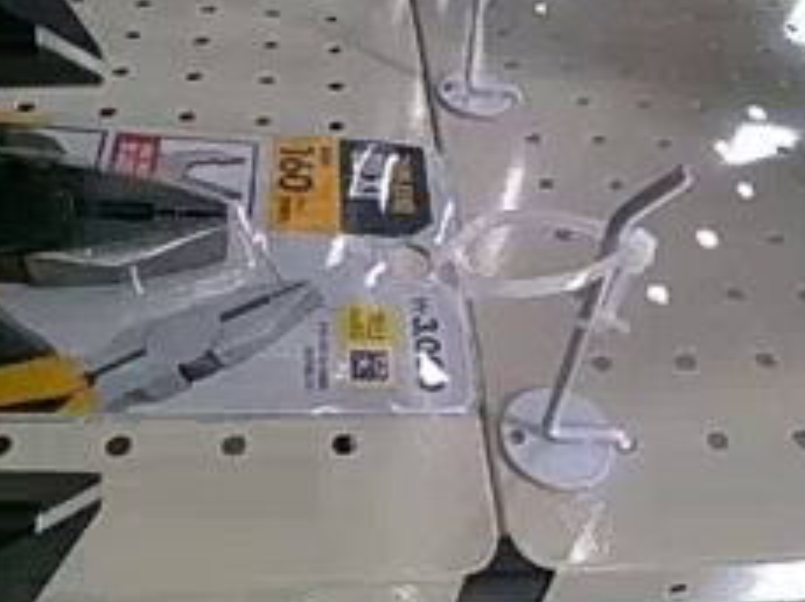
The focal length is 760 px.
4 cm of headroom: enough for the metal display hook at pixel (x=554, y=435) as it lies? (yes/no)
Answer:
no
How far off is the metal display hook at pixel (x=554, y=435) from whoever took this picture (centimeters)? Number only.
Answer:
21.3
